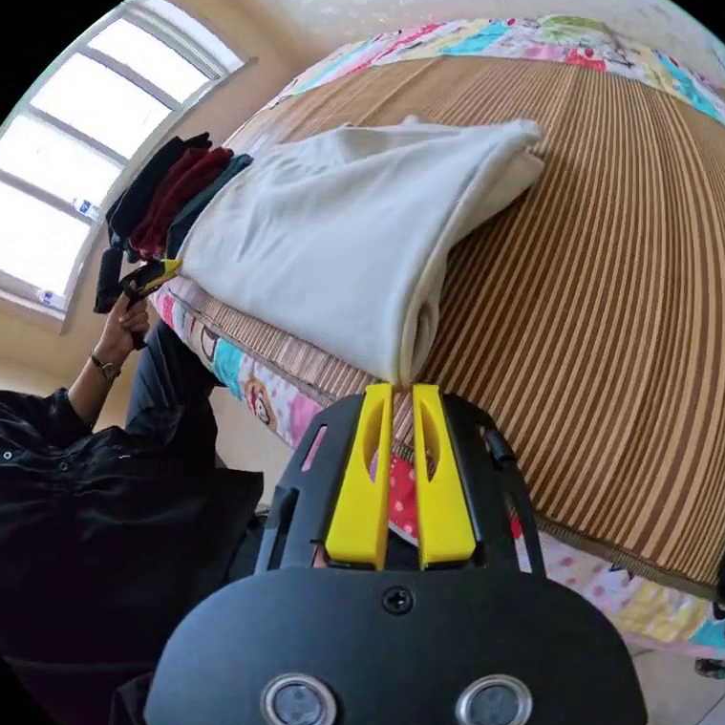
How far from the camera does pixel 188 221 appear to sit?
0.507 metres

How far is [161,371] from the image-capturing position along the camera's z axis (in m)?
0.477

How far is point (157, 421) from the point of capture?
42.3 cm

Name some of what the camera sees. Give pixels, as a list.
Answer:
- patchwork sheet (254, 385)

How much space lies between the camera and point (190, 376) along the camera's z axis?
0.498m
